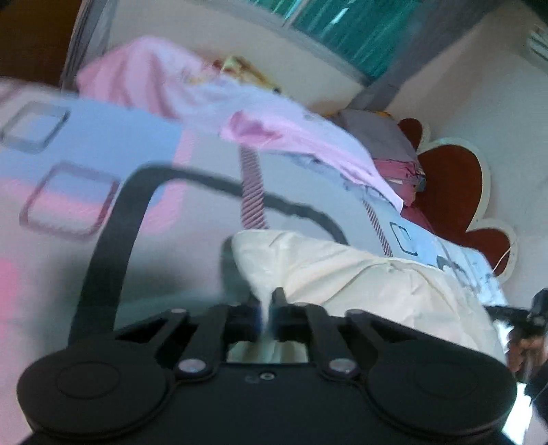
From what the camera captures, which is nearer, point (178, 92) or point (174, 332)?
point (174, 332)

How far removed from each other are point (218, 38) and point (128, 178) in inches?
55.76

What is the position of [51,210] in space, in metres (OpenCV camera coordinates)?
(-0.152, -0.015, 0.128)

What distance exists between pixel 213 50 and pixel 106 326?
153.1cm

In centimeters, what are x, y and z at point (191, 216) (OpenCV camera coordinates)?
(-6.4, -1.3, 20.0)

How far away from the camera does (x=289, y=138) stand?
1.490ft

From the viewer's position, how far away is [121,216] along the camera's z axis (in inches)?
6.39

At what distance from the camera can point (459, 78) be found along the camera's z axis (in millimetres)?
1294

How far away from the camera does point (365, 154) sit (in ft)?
2.27

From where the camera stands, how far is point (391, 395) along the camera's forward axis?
4.5 centimetres

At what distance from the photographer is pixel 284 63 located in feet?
4.36

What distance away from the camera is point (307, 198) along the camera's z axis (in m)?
0.32

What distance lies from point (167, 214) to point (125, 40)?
4.895ft

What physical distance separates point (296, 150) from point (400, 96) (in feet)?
5.61

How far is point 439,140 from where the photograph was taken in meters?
1.40

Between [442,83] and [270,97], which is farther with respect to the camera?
[442,83]

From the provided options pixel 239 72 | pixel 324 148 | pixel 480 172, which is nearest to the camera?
pixel 324 148

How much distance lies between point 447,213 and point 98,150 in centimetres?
170.4

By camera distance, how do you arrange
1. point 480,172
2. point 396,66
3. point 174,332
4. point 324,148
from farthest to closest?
point 396,66 > point 480,172 > point 324,148 > point 174,332

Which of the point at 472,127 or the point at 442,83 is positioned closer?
the point at 472,127

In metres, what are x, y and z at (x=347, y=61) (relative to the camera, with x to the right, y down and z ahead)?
(0.534, -1.177, 1.409)

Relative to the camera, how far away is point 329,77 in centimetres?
145.7

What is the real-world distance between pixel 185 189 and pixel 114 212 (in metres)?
0.07
